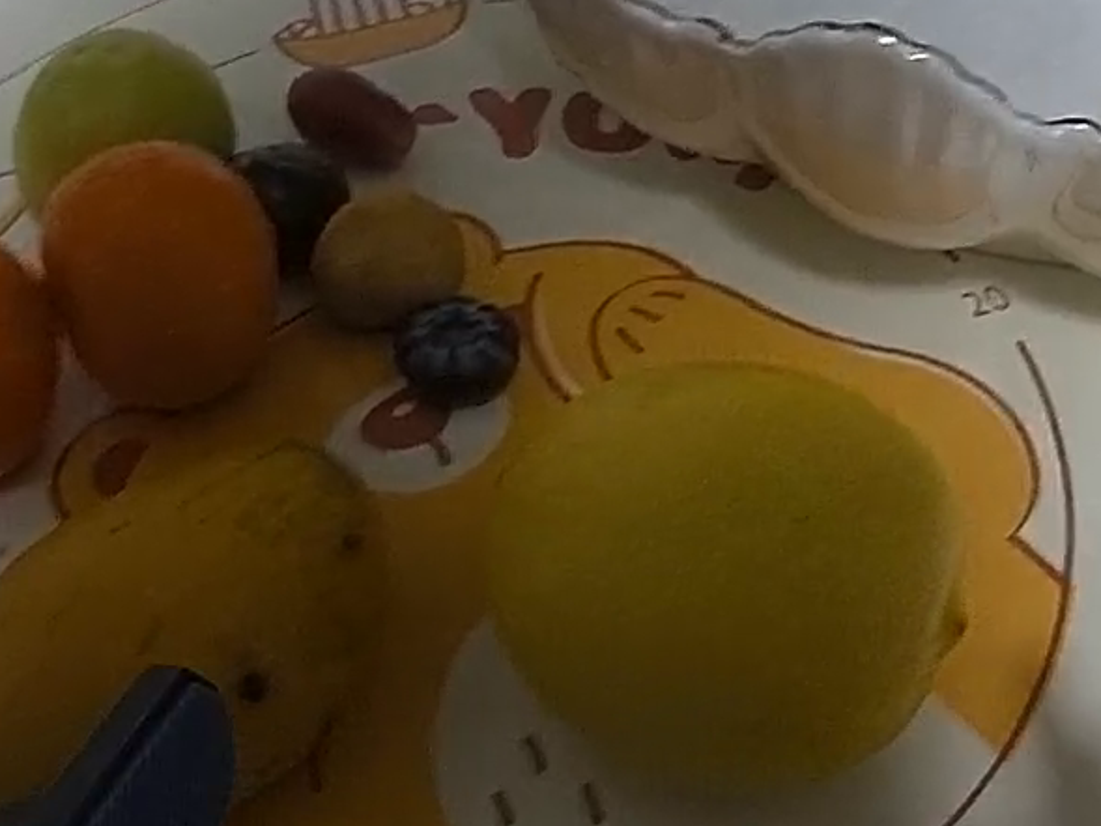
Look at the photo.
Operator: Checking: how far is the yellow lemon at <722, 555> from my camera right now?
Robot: 13.0 centimeters
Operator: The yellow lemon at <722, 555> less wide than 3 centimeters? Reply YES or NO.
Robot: NO
